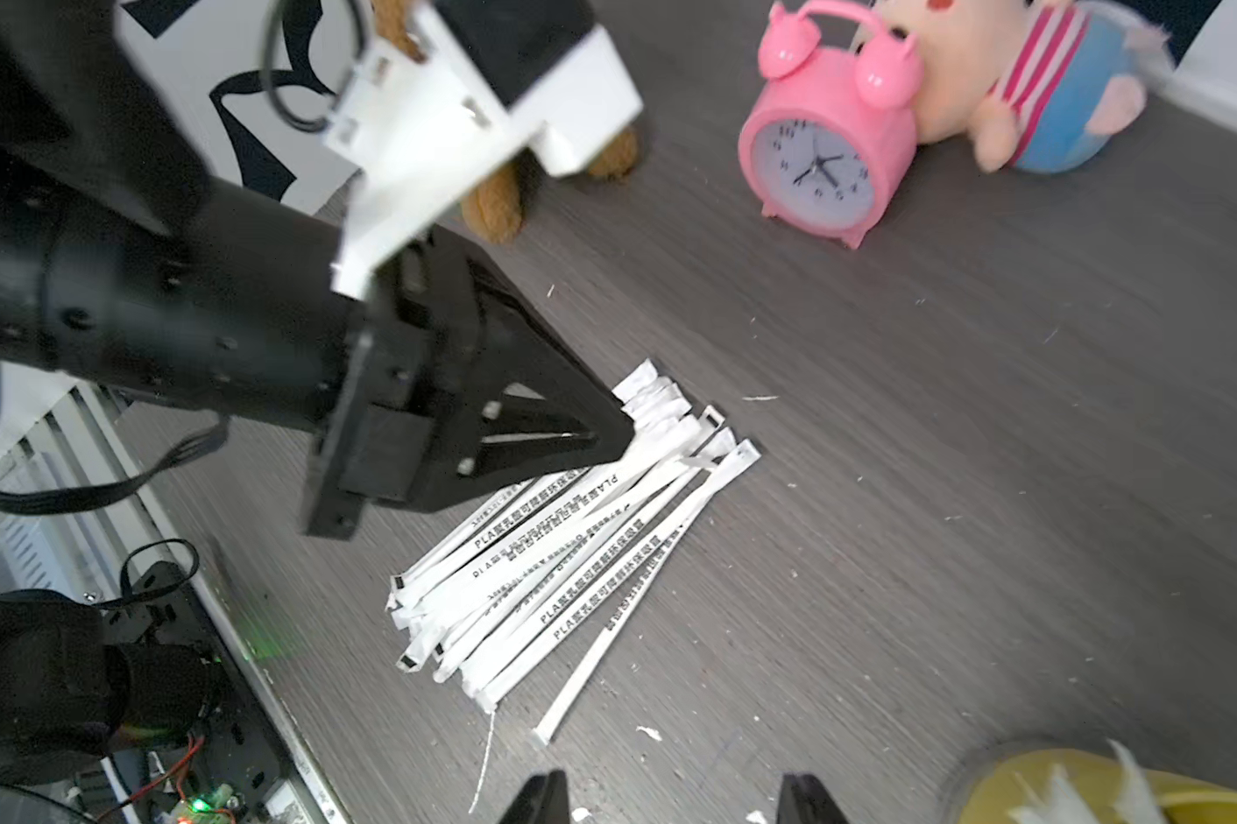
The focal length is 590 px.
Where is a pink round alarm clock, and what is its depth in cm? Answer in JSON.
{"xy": [820, 165], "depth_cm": 37.1}
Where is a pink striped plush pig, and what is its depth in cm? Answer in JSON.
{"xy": [1012, 84], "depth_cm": 34.7}
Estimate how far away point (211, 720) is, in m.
0.410
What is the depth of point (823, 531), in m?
0.369
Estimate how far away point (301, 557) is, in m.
0.444
